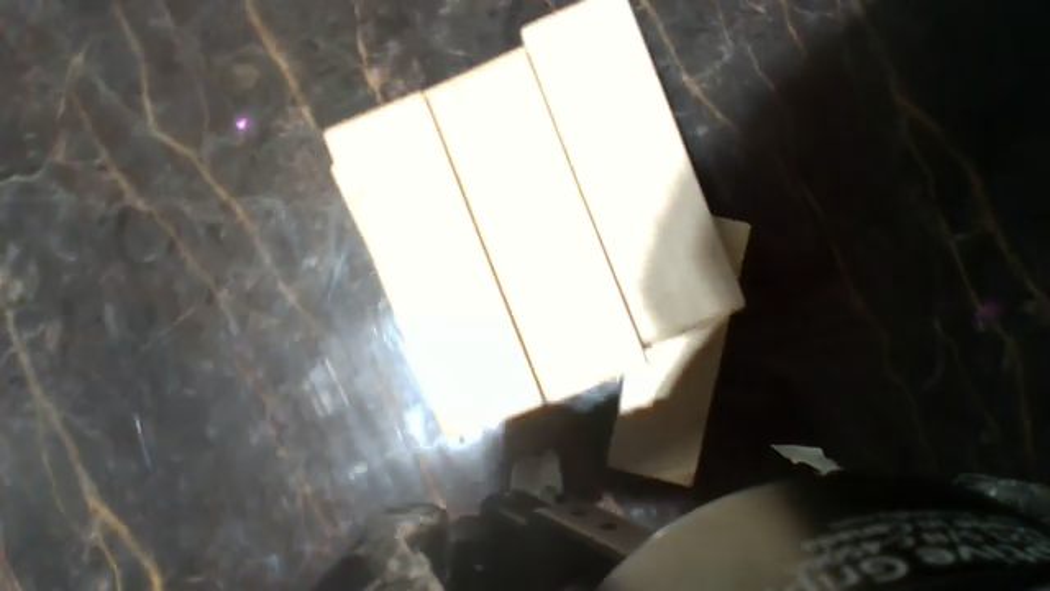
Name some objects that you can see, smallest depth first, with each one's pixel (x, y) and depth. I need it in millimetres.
- light wooden block: [619, 135], 165 mm
- light wooden block: [540, 238], 167 mm
- light wooden block: [394, 174], 170 mm
- light wooden block: [658, 432], 211 mm

